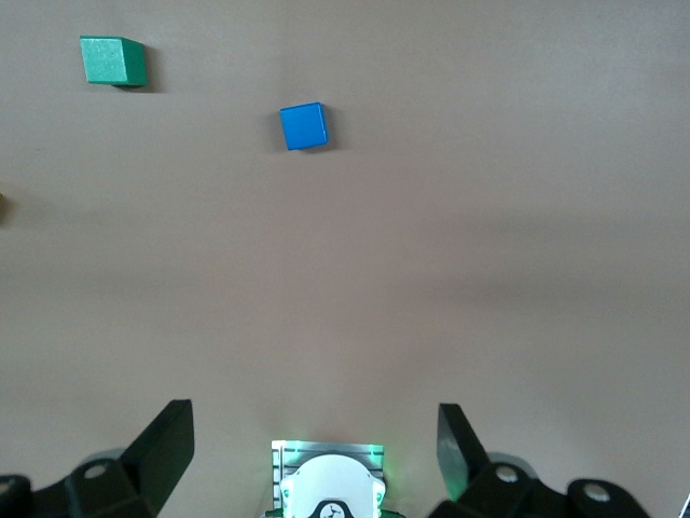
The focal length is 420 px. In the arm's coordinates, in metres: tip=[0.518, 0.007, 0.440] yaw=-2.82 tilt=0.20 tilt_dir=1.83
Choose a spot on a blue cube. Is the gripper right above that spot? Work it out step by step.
Blue cube: pixel (305, 132)
Going straight down, the gripper lands at: (340, 205)
Gap right in the picture: about -0.040 m
Gap up in the picture: about 0.100 m
Picture right, in the arm's axes = (cos(yaw), sin(yaw)) = (cos(-2.82), sin(-2.82)) = (-0.949, -0.316)
Picture up, in the arm's axes = (-sin(yaw), cos(yaw)) = (0.316, -0.949)
Move = gap right * picture right + gap up * picture up = -0.040 * (-0.949, -0.316) + 0.100 * (0.316, -0.949) = (0.070, -0.082) m
New position = tip + move = (0.518, 0.007) + (0.070, -0.082) = (0.588, -0.075) m
Length of the move = sqrt(0.070^2 + (-0.082)^2) = 0.108 m
Lined up (within 0.02 m)? 0.108 >= 0.02, so no
